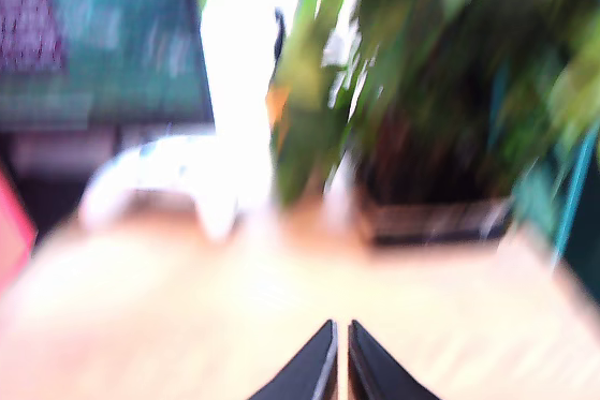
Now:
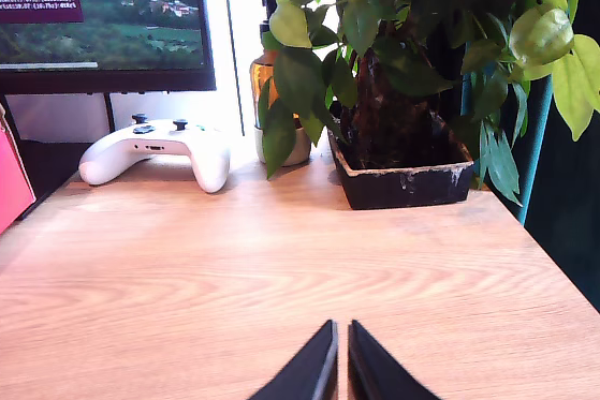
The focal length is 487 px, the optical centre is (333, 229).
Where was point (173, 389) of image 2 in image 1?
out of view
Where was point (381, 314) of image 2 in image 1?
out of view
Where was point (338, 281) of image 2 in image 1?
hidden
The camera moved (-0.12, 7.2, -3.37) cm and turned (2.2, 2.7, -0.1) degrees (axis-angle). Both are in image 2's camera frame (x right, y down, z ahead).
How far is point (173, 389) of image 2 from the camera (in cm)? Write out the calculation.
In image 1: out of view, so can't triangulate
Depth ≈ 28.7 cm
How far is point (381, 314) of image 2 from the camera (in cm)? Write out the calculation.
In image 1: out of view, so can't triangulate
Depth ≈ 34.1 cm
